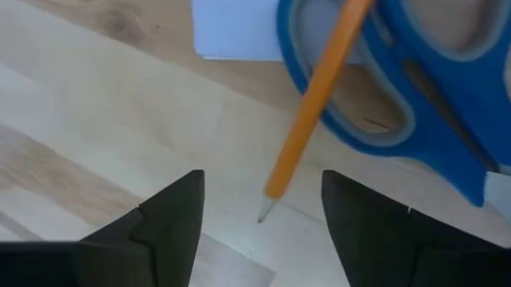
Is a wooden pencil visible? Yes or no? yes
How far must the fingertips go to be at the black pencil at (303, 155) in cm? black pencil not visible
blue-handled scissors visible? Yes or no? yes
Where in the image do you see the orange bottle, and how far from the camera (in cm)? no orange bottle in this image
